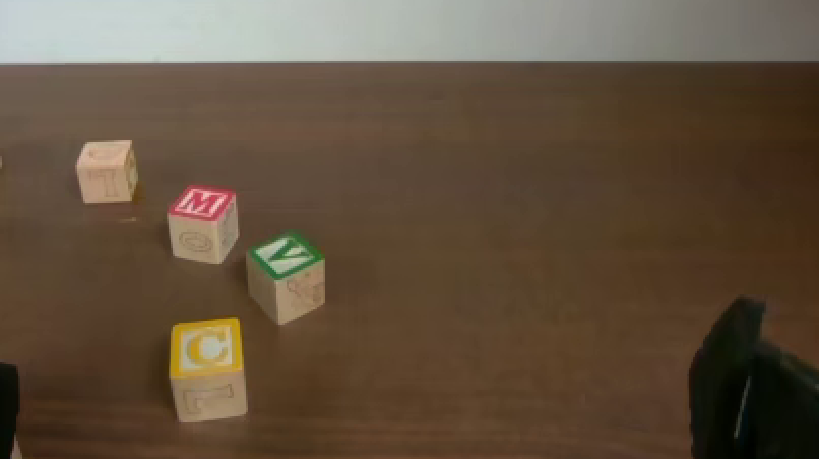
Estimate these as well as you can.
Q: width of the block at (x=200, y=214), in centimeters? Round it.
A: about 4 cm
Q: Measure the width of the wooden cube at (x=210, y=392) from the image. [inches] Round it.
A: about 1 in
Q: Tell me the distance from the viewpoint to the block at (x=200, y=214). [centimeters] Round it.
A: about 37 cm
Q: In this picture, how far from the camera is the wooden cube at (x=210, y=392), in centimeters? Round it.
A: about 28 cm
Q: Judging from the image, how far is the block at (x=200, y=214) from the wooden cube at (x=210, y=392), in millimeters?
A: about 111 mm
